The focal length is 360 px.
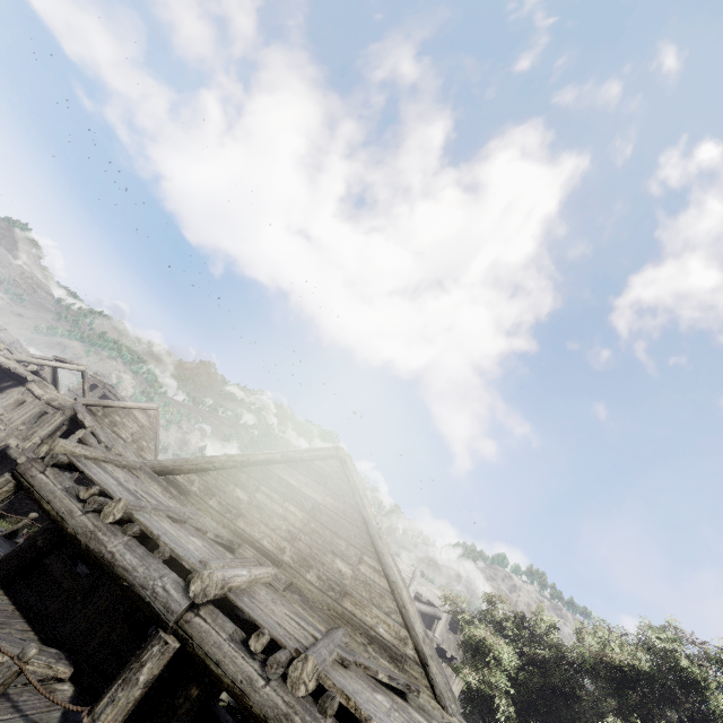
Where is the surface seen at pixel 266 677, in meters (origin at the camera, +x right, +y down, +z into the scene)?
(-1.27, 4.21, 4.82)

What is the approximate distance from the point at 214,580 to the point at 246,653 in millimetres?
1072

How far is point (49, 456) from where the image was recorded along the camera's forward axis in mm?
6934

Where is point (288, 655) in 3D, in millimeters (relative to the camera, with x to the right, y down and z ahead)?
(-1020, 4118, 5059)

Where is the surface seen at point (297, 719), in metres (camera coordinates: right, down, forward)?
(-0.80, 4.47, 4.52)

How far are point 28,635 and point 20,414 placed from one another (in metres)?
19.0

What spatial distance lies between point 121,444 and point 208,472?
18.2m

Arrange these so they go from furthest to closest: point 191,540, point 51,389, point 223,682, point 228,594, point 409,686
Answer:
1. point 51,389
2. point 191,540
3. point 409,686
4. point 228,594
5. point 223,682

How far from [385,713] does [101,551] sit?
194 inches

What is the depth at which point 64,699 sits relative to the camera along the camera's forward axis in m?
5.74

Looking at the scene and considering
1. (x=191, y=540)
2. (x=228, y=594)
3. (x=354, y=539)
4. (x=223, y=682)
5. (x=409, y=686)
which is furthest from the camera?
(x=354, y=539)

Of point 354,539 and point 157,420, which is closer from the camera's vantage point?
point 354,539

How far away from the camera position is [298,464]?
919 centimetres

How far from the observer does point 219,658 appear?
492cm

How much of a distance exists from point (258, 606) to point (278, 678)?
1186mm

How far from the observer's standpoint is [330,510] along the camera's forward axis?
8430mm

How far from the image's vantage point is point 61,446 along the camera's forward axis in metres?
7.11

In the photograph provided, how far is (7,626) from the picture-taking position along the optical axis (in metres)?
6.36

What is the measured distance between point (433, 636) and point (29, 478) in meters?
24.5

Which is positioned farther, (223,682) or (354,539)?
(354,539)

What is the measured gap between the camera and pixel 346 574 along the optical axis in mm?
7586

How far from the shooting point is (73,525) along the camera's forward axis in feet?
19.9

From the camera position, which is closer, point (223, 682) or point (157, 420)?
point (223, 682)
